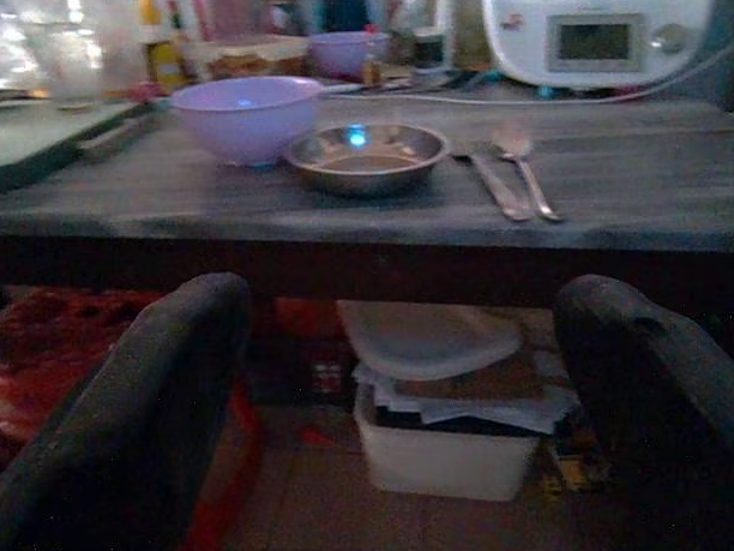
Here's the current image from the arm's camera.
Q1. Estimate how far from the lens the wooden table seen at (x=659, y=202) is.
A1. 0.376 m.

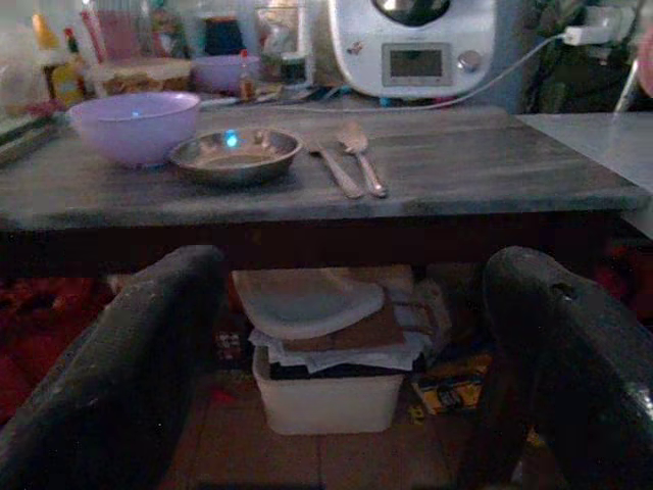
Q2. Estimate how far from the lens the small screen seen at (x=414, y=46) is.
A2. 0.731 m.

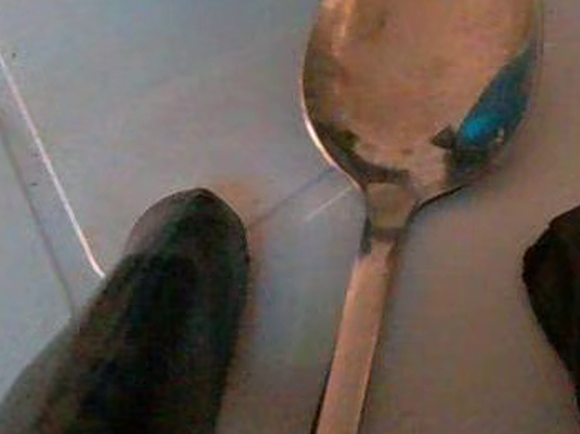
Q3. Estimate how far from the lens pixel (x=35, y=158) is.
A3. 0.122 m.

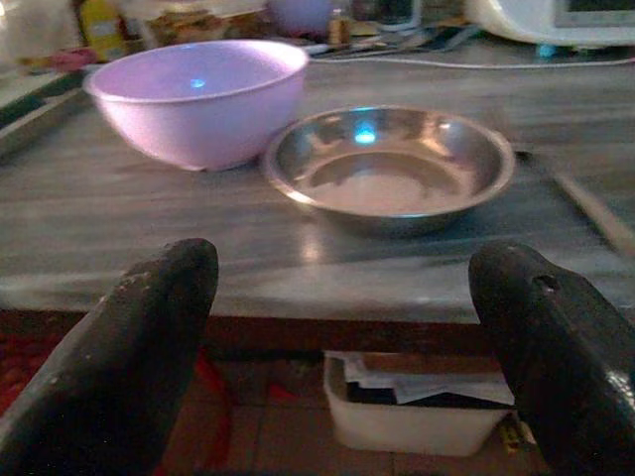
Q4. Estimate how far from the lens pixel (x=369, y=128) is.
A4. 0.286 m.

